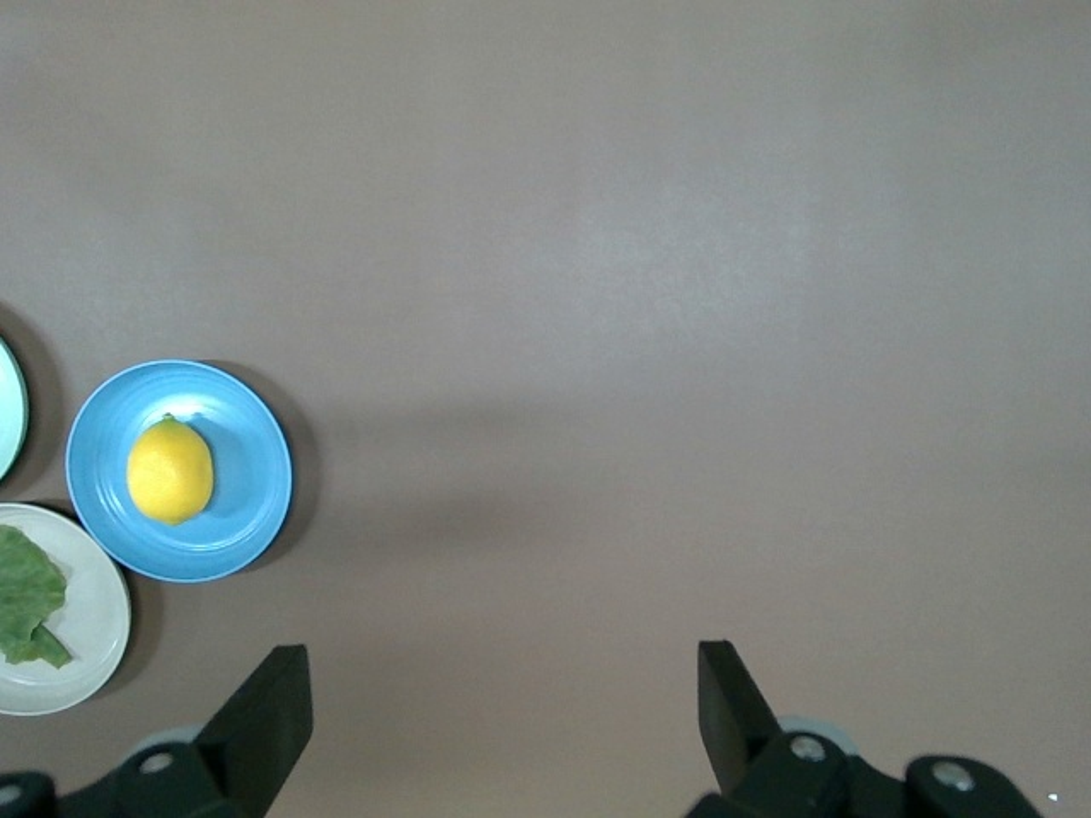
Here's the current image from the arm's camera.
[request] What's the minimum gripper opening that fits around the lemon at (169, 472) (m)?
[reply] 0.073 m
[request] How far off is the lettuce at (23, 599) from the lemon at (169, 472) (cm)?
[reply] 21.7 cm
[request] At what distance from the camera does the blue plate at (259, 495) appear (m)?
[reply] 0.588 m
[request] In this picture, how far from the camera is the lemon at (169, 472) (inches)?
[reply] 21.1 in
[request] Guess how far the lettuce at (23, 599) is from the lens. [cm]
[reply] 59.6 cm
